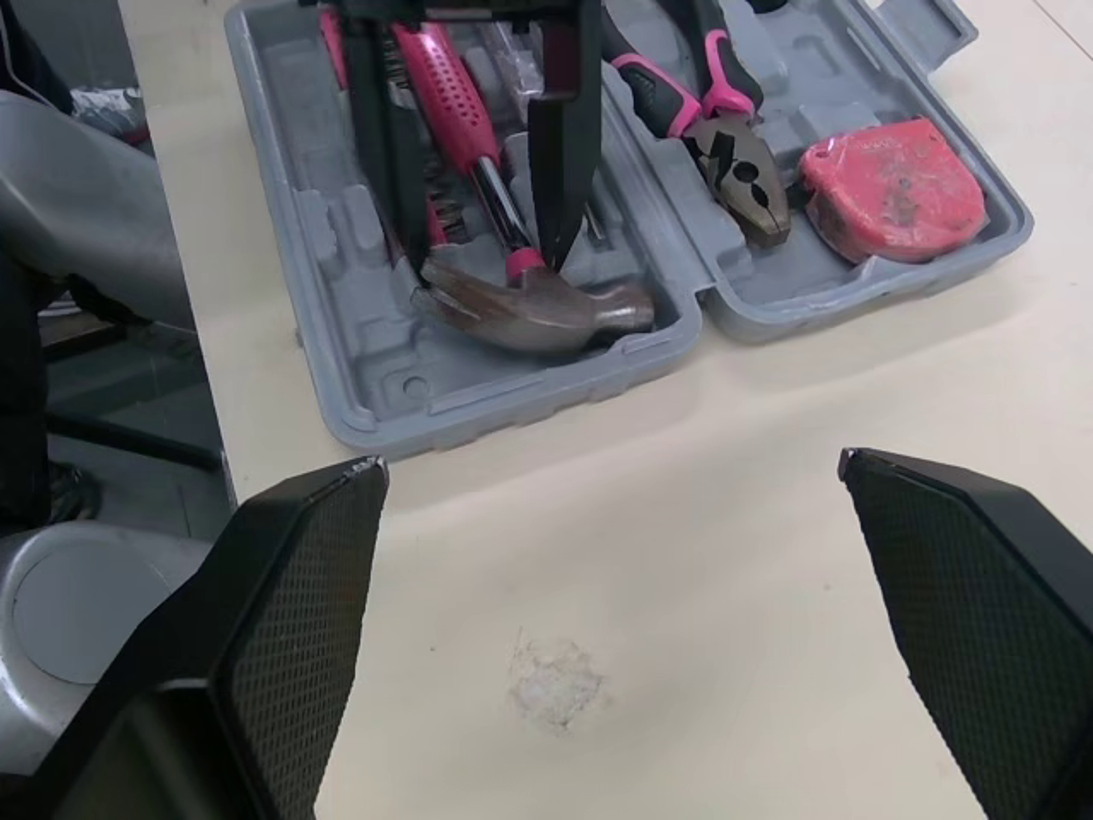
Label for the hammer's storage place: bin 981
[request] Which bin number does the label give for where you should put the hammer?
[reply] The label says the hammer goes in bin 981.
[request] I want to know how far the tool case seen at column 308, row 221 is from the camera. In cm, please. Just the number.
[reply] 22.7
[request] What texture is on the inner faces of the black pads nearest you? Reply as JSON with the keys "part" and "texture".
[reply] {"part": "inner faces of the black gripper pads", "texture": "fine grid of small bumps"}
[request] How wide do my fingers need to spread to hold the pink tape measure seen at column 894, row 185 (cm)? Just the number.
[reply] 5.9
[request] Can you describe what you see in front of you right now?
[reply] An open grey plastic case with pink-and-black hand tools lies on a pale tabletop, and dark gripper fingers are reaching over it. Silver robot arm parts are visible to the left, past the edge of the table. Two black textured gripper pads frame the bottom of the view.
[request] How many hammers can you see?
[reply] One hammer
